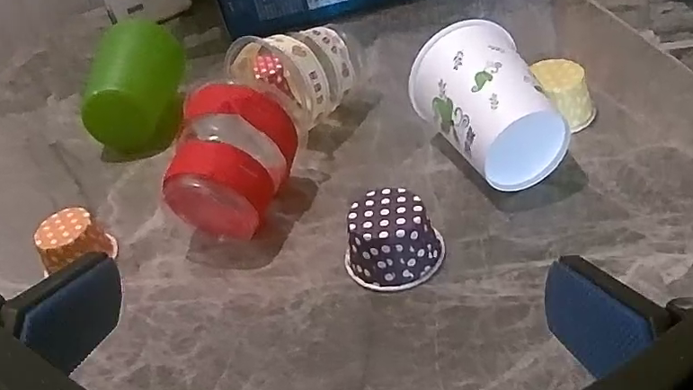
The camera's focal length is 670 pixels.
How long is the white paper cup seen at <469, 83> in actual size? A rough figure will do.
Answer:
0.10 meters
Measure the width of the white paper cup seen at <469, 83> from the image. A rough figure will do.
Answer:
0.06 meters
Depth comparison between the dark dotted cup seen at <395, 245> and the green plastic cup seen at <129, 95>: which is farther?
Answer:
the green plastic cup
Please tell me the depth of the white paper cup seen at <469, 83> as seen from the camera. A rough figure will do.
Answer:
0.34 meters
